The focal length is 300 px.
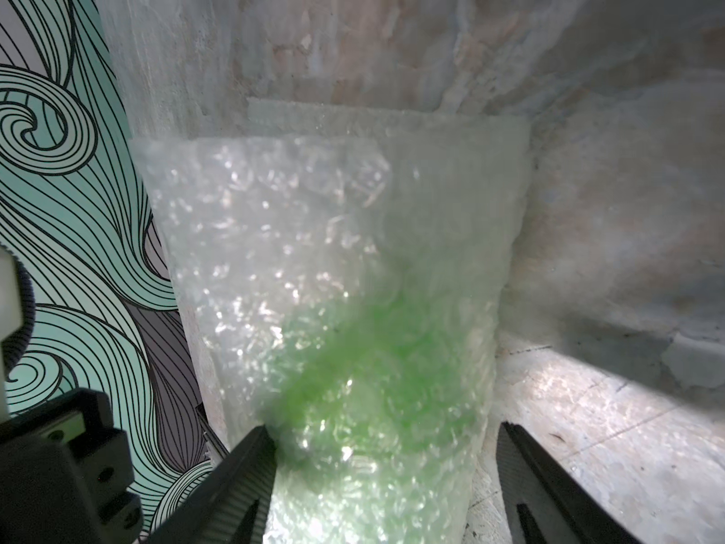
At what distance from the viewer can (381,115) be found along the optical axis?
0.13 meters

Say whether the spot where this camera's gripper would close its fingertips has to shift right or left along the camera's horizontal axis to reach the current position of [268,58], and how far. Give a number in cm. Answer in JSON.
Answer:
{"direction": "left", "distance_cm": 5.8}

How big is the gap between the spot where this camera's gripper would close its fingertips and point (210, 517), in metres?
0.05

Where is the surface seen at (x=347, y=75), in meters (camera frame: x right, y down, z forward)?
(-0.006, -0.082, 0.136)

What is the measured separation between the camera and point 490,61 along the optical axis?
0.10 m

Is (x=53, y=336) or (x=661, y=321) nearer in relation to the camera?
(x=661, y=321)

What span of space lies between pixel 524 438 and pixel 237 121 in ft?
0.76

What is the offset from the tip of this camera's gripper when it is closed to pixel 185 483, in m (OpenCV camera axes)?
(-0.371, 0.359, 0.562)

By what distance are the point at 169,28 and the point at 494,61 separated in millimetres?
281

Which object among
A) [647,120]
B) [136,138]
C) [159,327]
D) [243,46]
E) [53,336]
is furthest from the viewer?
[159,327]

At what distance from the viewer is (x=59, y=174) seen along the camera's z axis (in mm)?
428

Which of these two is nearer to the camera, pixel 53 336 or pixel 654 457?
pixel 654 457

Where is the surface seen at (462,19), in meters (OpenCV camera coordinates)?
(0.033, -0.077, 0.098)

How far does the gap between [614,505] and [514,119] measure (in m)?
0.13

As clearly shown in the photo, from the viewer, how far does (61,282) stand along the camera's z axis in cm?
45.6

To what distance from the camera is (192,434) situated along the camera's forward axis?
0.64 meters

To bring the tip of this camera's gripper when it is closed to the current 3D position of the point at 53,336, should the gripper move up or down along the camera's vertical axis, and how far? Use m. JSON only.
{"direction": "down", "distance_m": 0.036}

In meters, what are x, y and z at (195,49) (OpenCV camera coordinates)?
(-0.122, -0.153, 0.230)

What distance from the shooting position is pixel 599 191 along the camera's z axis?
8.4cm

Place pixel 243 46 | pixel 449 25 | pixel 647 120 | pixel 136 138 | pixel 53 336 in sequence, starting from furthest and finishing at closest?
pixel 53 336 > pixel 136 138 > pixel 243 46 > pixel 449 25 > pixel 647 120

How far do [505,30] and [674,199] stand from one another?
65 millimetres

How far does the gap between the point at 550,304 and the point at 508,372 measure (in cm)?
3.2

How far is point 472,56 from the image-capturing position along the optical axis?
0.324ft

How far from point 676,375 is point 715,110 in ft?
0.21

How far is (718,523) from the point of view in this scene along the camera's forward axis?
84 mm

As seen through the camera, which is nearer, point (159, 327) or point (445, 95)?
point (445, 95)

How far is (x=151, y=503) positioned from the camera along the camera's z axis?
62.2cm
